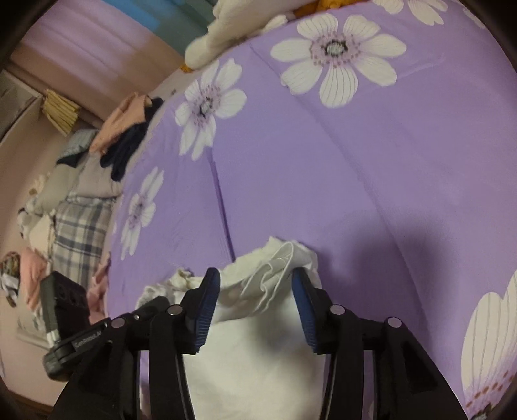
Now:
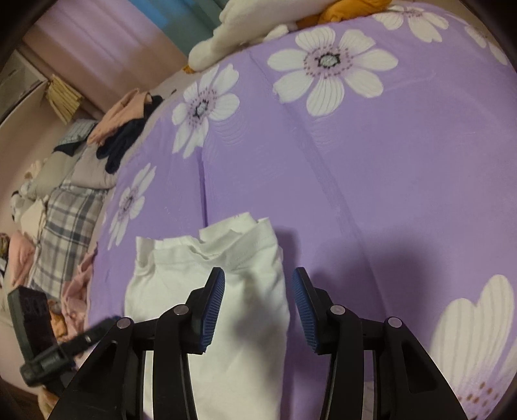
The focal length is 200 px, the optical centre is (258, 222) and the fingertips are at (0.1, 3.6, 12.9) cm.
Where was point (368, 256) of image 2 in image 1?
[404, 251]
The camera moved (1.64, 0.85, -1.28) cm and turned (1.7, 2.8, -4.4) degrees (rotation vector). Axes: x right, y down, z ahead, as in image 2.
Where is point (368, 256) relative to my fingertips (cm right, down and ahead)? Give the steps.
In image 1: (404, 251)
Lens distortion: too large to triangulate
Depth ≈ 13.5 cm
Right of the camera ≈ 8.4 cm
Down from the camera ≈ 2.6 cm
From the fingertips = (right, down, depth) - fingertips = (8.4, 2.6, 13.5) - (0.1, 3.6, 12.9) = (8.3, -1.0, 0.6) cm
If I closed now, would that point be between the fingertips? no
